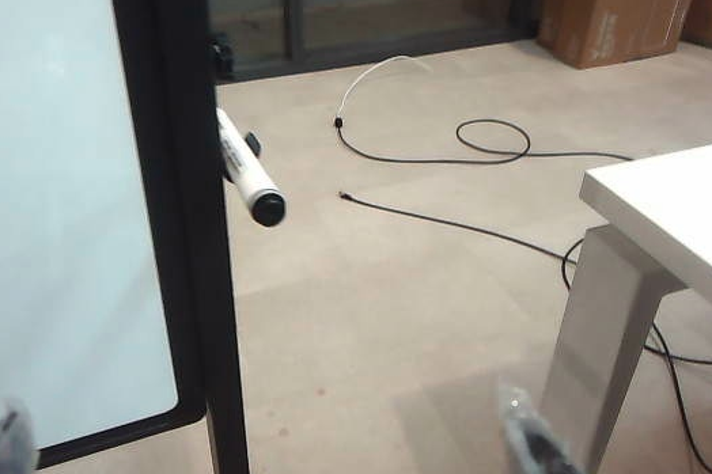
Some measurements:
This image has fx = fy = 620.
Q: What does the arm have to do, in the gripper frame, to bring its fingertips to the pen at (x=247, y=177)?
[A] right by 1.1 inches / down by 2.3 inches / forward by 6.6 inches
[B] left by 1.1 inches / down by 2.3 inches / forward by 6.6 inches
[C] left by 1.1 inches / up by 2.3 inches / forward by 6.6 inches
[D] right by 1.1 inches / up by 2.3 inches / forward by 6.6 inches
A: B
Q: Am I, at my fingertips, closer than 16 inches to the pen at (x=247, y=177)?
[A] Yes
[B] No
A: A
